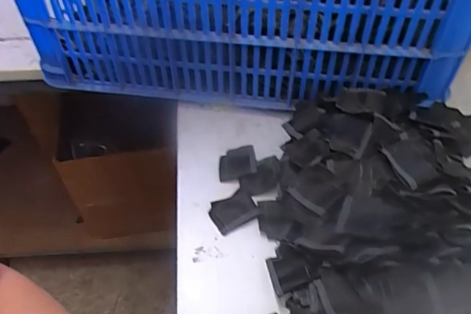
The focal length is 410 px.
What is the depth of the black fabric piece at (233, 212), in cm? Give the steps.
Opposite edges: (212, 222), (253, 199)
True size ≈ 5.5 cm
Size in the image = √((253 - 212)² + (222 - 199)²) = 47 px
Depth = focal length · true size / size in the image = 410 · 5.5 / 47 = 48.0 cm
